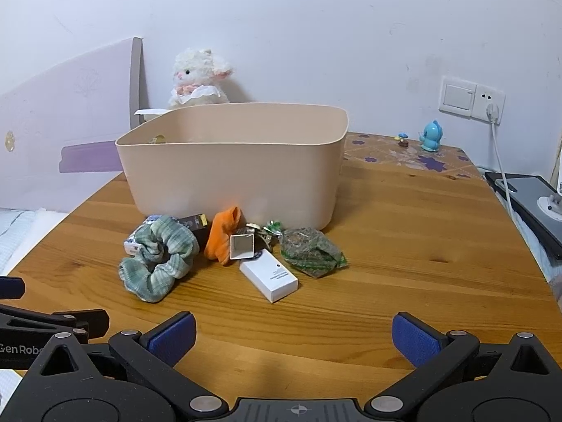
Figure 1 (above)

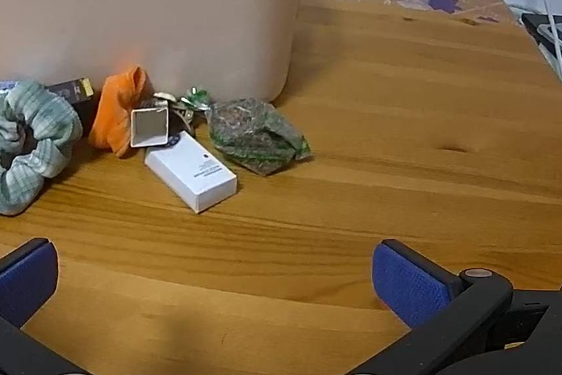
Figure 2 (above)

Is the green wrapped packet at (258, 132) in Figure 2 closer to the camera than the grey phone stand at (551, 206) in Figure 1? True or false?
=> true
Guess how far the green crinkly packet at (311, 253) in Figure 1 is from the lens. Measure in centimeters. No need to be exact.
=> 31 centimetres
